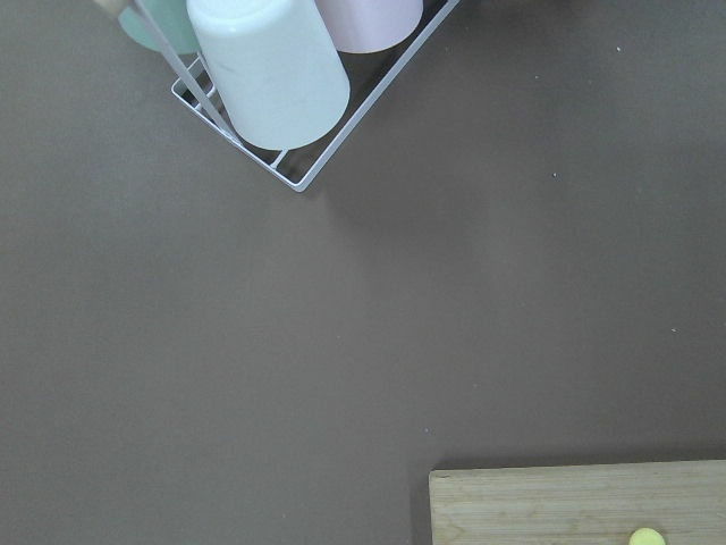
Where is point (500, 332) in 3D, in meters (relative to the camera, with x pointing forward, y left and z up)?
(0.367, -0.095, -0.039)

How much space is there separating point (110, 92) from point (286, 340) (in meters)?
0.247

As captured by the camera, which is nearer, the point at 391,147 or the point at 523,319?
the point at 523,319

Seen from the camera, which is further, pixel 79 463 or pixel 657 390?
pixel 79 463

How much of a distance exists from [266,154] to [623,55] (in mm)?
277

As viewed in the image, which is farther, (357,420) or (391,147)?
(391,147)

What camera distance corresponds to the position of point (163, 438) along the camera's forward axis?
0.374 m

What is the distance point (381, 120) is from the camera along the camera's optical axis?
1.310 ft

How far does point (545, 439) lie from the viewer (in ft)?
1.156

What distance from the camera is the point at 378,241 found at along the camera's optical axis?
0.384 metres

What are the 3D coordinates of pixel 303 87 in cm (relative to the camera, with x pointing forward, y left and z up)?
(27.8, 3.2, 9.9)

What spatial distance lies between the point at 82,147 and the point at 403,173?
0.834 feet

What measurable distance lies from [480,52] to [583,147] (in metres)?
0.106

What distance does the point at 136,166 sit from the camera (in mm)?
410

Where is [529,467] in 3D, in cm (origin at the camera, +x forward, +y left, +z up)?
(34.5, -10.8, -12.5)

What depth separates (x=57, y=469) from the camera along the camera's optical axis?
14.80 inches

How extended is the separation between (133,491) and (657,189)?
1.400 feet

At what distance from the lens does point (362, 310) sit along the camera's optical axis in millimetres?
377

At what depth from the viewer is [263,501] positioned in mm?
361

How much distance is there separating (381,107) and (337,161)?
5.4 cm

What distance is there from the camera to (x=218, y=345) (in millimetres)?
381
